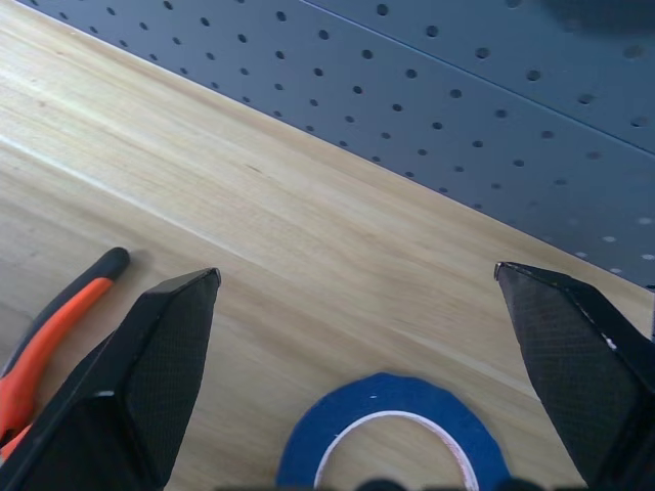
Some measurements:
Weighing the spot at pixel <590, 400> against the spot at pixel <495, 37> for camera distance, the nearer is the spot at pixel <590, 400>.
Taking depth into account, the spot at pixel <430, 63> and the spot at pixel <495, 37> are 3.3 centimetres apart.
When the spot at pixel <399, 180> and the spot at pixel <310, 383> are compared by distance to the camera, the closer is the spot at pixel <310, 383>.
